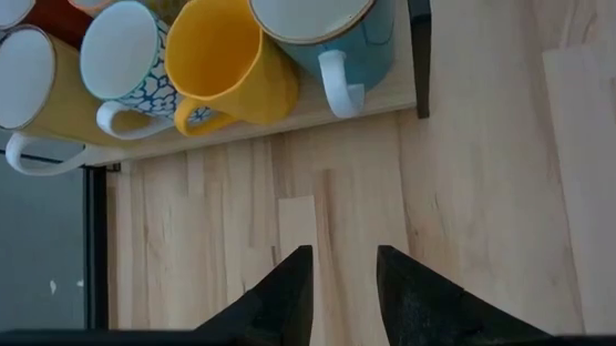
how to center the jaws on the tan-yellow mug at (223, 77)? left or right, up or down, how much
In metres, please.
The offset is 0.099m to the left and 0.053m up.
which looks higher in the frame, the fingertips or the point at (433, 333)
In the frame, the fingertips appear higher than the point at (433, 333).
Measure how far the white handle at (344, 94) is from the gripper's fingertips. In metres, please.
0.160m away.
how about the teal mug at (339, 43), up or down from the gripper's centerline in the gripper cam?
Should be up.
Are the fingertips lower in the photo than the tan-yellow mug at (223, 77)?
Yes.
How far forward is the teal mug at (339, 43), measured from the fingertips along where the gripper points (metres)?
Estimated 0.153m.
